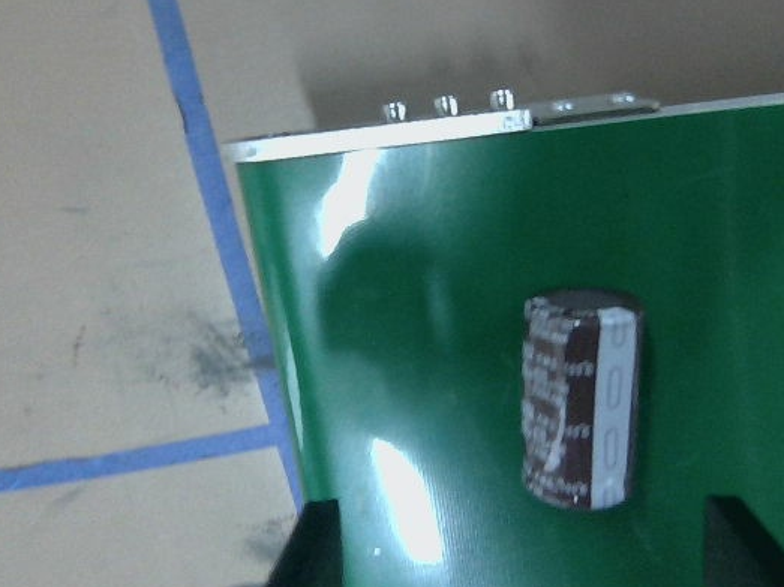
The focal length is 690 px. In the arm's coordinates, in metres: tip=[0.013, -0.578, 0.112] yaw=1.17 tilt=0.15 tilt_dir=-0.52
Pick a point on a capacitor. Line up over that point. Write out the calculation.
Capacitor: at (580, 400)
Where the gripper would land: (509, 433)
Error right in the image ≈ 0.018 m
Error up in the image ≈ 0.017 m
Image right, in the arm's axes = (cos(yaw), sin(yaw)) = (cos(1.17), sin(1.17)) = (0.390, 0.921)
Image up, in the arm's axes = (-sin(yaw), cos(yaw)) = (-0.921, 0.390)
Move = error right × image right + error up × image up = 0.018 × (0.390, 0.921) + 0.017 × (-0.921, 0.390) = (-0.009, 0.023) m
Goal = tip + move = (0.013, -0.578) + (-0.009, 0.023) = (0.004, -0.555) m
Length of the move = √((-0.009)² + 0.023²) = 0.025 m
Lined up before the move (within 0.02 m)? 0.025 ≥ 0.02, so no
